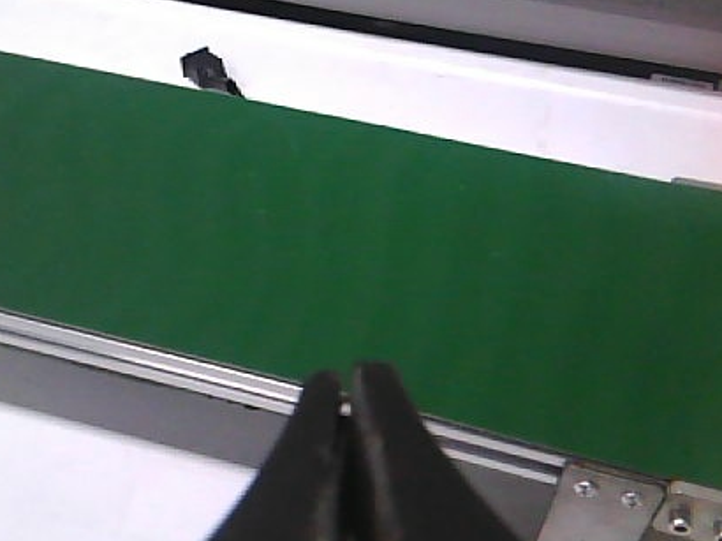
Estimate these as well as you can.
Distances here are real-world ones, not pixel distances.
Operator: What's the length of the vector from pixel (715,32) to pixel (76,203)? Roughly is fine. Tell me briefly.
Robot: The straight-line distance between pixel (715,32) and pixel (76,203) is 39 cm.
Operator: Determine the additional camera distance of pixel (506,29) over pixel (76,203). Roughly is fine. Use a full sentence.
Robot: The additional distance from the camera to pixel (506,29), beyond pixel (76,203), is 19 cm.
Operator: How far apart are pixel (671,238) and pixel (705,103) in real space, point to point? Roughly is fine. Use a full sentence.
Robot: The direct distance between pixel (671,238) and pixel (705,103) works out to 21 cm.
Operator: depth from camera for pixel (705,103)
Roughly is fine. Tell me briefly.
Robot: Pixel (705,103) is at a depth of 54 cm.
